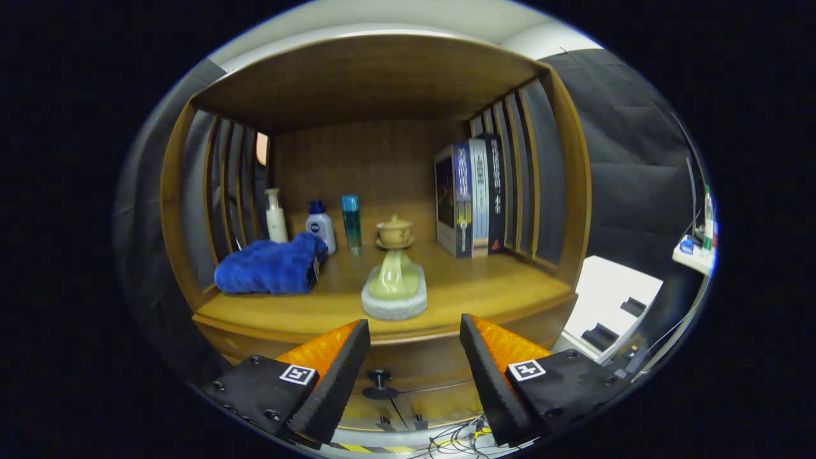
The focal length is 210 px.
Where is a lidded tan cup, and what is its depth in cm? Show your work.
Pixel: (394, 232)
Edge pixels: (378, 231), (410, 229)
Size in the image = √((410 − 378)² + (231 − 229)²) = 32 px
Actual size ≈ 7.3 cm
Distance = focal length × actual size / size in the image = 210 × 7.3 / 32 = 47.9 cm
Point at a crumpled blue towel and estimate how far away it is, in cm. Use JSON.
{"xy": [271, 266], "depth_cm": 24.2}
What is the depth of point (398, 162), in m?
0.50
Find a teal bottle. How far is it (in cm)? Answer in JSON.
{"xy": [350, 222], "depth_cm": 44.4}
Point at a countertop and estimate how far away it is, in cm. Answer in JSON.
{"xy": [497, 290], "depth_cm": 26.0}
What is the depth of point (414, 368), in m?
0.19
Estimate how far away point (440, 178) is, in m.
0.46
